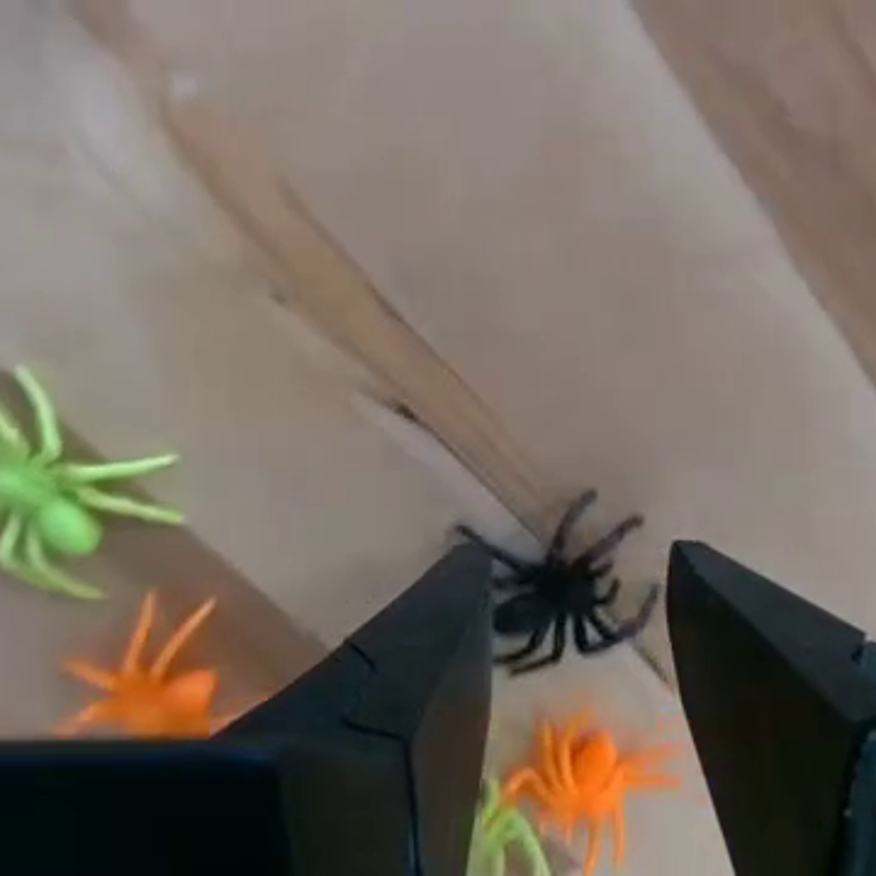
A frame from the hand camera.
Looking down the gripper's axis, how far ahead of the tips is the orange spider at pixel <580, 779>, in centimetres?
0.9 cm
depth of the black spider at pixel <553, 585>
a. 116.1 cm
b. 11.9 cm
c. 25.5 cm
d. 54.4 cm
b
Identify whether the end effector should move up or down in the wrist image to point at the green spider at pixel <40, 495>.
a. down
b. up
b
Is the green spider at pixel <40, 495> located on the left relative to the gripper in this image?
a. Yes
b. No
a
what in-plane offset gets the end effector aligned with the black spider at pixel <553, 585> in the wrist cam view
[centimetres]
0.5 cm to the left, then 0.7 cm down
